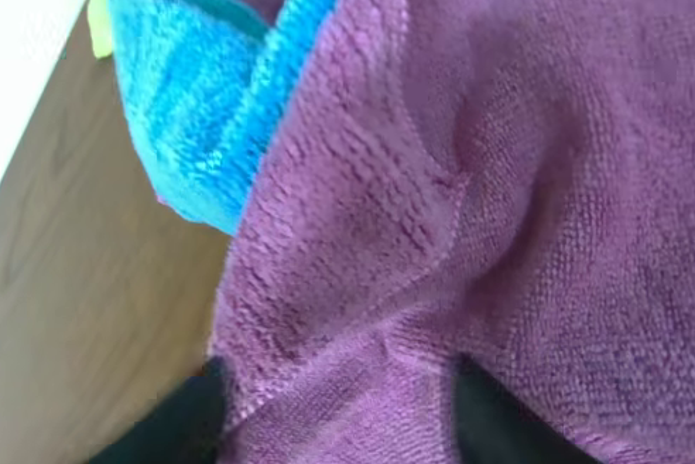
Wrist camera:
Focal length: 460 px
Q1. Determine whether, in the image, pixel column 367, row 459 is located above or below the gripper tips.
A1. Below

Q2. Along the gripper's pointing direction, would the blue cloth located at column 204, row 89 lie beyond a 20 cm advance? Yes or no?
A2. No

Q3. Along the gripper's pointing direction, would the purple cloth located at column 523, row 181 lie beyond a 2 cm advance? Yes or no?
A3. Yes

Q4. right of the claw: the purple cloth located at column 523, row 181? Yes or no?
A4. Yes

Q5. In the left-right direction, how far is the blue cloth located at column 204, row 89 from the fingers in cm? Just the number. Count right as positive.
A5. -3.9

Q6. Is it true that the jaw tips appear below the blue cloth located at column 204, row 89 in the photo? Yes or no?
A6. Yes

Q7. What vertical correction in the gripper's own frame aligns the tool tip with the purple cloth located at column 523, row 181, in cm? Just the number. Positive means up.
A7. 3.3

